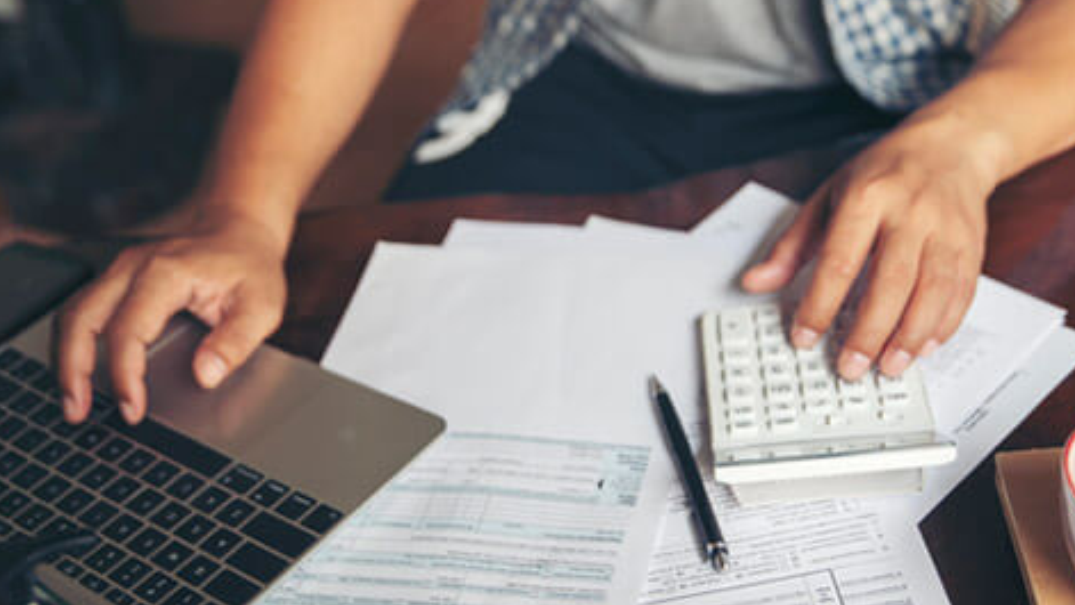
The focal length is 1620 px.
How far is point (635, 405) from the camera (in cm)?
85.8
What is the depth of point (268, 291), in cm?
94.8
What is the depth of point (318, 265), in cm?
100.8
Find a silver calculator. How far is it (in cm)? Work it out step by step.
Location: (806, 407)
Opposite edges: (706, 370), (952, 457)
Size in pixels = √((952 − 706)² + (457 − 370)²) = 261 px
True size ≈ 12.9 cm
Depth = focal length × true size / size in pixels = 1620 × 12.9 / 261 = 80.1 cm
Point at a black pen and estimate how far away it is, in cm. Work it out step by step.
Location: (690, 476)
Opposite edges: (653, 377), (722, 571)
Size in pixels = √((722 − 653)² + (571 − 377)²) = 206 px
True size ≈ 9.9 cm
Depth = focal length × true size / size in pixels = 1620 × 9.9 / 206 = 77.9 cm
